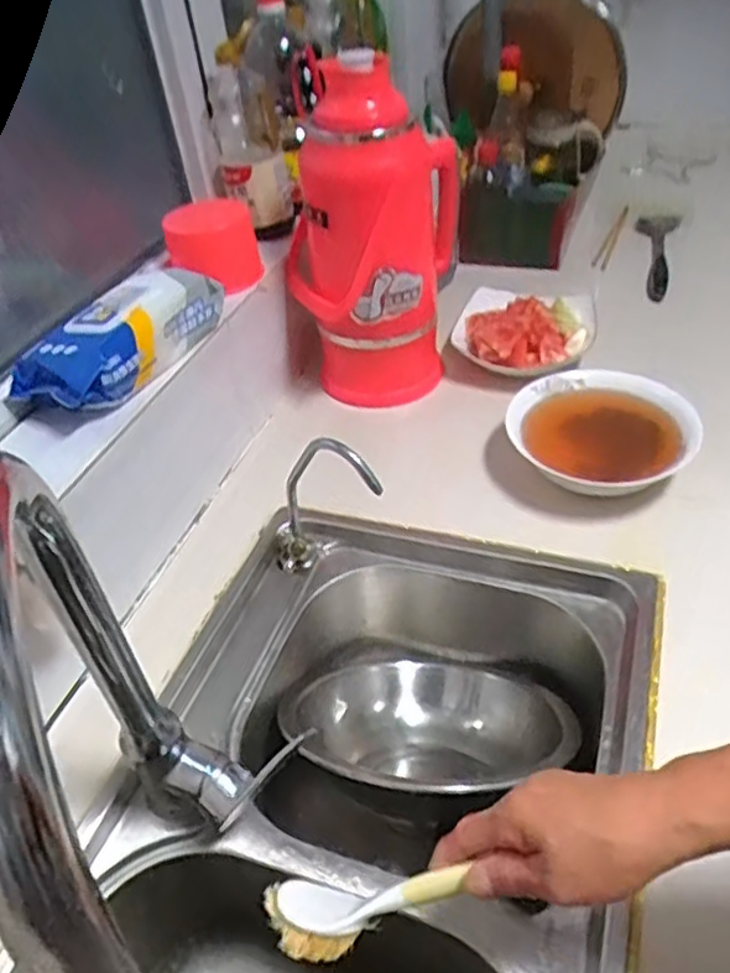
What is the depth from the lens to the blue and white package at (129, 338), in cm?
73.9
